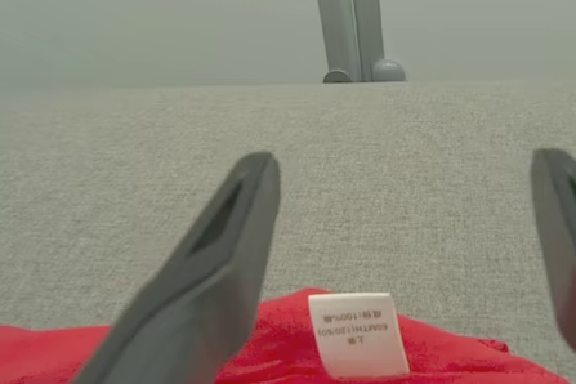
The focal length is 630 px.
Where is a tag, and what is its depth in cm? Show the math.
Pixel: (357, 335)
Edge pixels: (314, 338), (400, 332)
Span in pixels = sqrt((400 - 314)^2 + (338 - 332)^2) = 86 px
Real span: about 2.7 cm
Depth = focal length * real span / span in pixels = 630 * 2.7 / 86 = 19.8 cm
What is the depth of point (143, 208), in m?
0.328
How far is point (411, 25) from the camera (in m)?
0.753
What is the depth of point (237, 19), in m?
0.763
